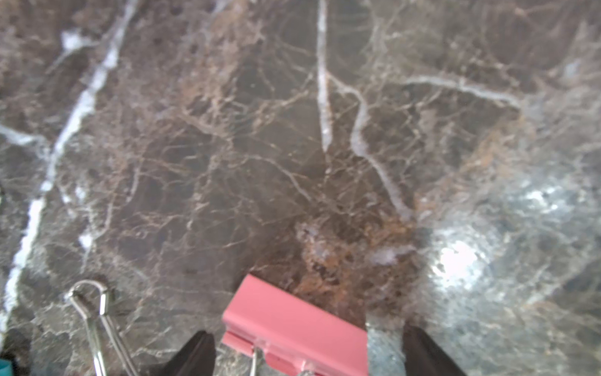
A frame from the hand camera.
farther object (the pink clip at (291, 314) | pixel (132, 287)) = pixel (132, 287)
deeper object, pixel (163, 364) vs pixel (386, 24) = pixel (163, 364)
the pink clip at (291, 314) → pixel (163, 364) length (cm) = 7.4
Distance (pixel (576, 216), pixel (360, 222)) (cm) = 6.5
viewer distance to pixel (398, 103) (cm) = 7.9
